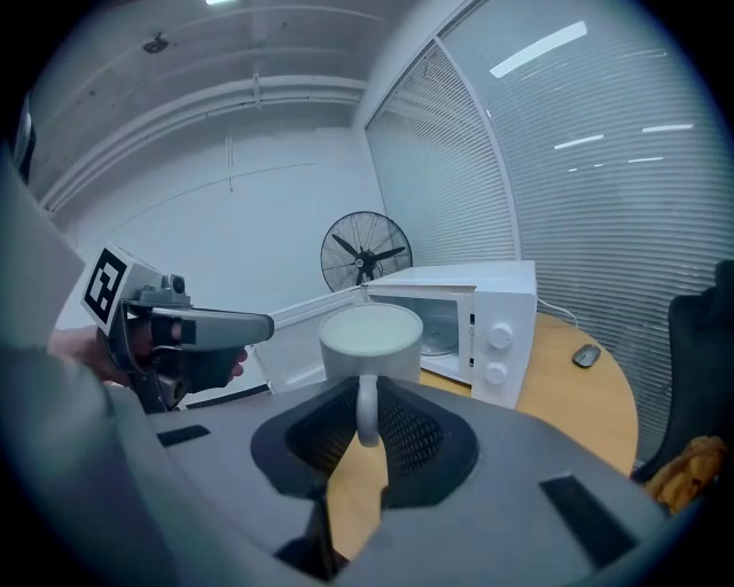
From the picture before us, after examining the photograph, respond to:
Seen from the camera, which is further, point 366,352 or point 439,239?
point 439,239

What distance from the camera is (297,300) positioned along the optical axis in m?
1.567

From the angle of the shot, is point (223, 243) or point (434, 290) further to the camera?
point (223, 243)

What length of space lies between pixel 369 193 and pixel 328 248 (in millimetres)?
752

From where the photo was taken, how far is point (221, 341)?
0.368ft

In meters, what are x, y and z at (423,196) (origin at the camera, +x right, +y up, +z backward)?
(0.382, 0.661, -1.072)

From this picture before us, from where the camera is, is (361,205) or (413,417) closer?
(413,417)

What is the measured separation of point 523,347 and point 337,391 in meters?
0.288

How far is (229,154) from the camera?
3.800 ft

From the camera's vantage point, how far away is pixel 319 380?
47.2 centimetres

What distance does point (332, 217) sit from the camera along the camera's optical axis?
1609 mm

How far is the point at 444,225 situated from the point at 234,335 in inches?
45.57

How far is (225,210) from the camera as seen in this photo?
1.231 meters

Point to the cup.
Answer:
[369,338]

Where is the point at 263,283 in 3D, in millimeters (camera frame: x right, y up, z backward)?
(-952, 82, -1435)

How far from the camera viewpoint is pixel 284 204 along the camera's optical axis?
4.739 ft

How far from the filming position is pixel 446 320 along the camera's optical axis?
0.607 meters

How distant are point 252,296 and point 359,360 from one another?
1.661m
